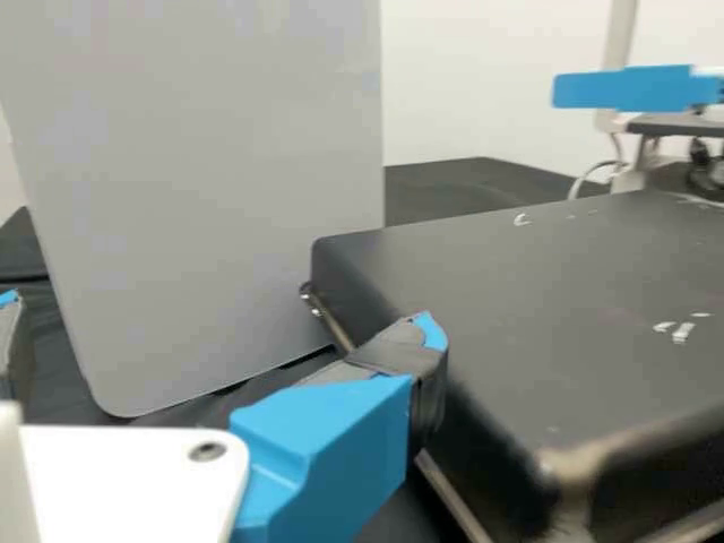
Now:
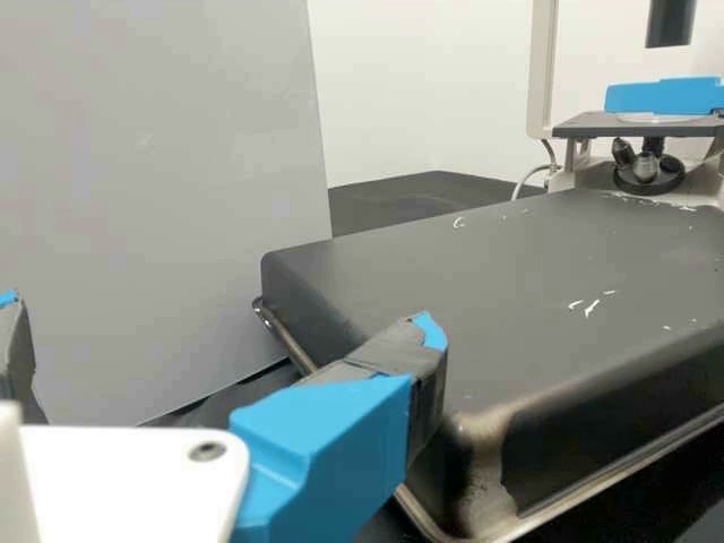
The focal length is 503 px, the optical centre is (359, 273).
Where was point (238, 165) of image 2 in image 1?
[295, 145]
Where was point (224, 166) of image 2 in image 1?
[281, 145]
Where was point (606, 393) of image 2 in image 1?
[708, 435]
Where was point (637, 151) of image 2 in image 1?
[714, 153]
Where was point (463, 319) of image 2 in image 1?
[537, 333]
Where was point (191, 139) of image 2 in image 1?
[251, 115]
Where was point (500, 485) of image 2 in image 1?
[587, 531]
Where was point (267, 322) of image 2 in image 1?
[315, 310]
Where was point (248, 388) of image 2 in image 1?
[288, 373]
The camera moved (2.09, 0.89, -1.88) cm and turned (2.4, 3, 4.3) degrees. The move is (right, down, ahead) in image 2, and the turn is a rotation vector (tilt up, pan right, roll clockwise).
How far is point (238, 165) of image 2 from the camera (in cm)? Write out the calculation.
In image 1: (295, 145)
Lens distortion: small
Without the rotation = (295, 145) rotated by (-2.4, -3, -4.3) degrees = (260, 172)
Disparity in x = 260 − 238 = 22 px
Pixels from centre = 260 − 359 = -99 px
Depth = (focal length × move right − pixels from centre × move ahead) ÷ disparity = (503 × 2.09 − (-99) × (-1.88)) ÷ 22 = (1051.27 − 186.12) ÷ 22 = 865.15 ÷ 22 = 39.3 cm
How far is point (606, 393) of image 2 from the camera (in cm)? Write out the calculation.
In image 1: (708, 435)
Lens distortion: too large to triangulate
Estimated depth ≈ 21.6 cm
